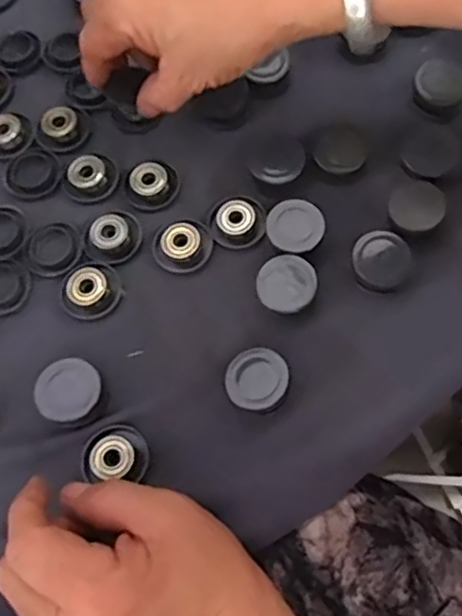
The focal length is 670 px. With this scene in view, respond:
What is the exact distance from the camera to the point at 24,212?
41.0cm

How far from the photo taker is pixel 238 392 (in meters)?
0.34

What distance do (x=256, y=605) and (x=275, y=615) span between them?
0.041 feet

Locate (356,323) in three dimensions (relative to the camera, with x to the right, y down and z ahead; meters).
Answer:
(0.072, 0.008, 0.370)

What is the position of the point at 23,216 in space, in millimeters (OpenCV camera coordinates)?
(-119, -55, 410)

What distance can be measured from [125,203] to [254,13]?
0.14 metres

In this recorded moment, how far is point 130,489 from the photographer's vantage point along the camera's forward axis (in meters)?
0.32

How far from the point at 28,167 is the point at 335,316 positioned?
0.21 m

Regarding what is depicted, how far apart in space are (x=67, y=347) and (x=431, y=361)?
20.1 centimetres

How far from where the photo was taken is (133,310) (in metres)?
0.38

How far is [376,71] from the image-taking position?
1.371ft

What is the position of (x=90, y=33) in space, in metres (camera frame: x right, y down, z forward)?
(-0.070, -0.142, 0.353)

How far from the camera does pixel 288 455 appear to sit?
34.2 centimetres

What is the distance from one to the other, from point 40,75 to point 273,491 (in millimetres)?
302

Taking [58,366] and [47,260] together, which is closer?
[58,366]

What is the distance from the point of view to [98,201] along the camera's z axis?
409 mm

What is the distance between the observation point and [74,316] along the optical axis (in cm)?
38.3

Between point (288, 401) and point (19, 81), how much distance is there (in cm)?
27.3

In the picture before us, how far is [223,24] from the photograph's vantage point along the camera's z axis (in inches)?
12.75
